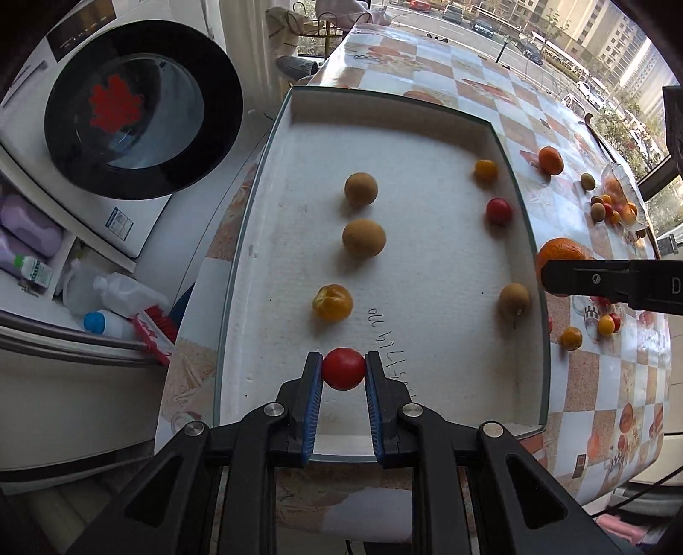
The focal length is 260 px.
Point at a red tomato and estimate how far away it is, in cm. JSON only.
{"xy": [342, 365], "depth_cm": 11.0}
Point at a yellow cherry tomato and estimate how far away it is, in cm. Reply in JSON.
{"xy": [333, 303], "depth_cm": 14.7}
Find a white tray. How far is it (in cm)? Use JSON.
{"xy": [425, 299], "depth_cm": 17.3}
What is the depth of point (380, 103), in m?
0.21
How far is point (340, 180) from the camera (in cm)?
19.7
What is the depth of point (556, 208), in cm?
22.2
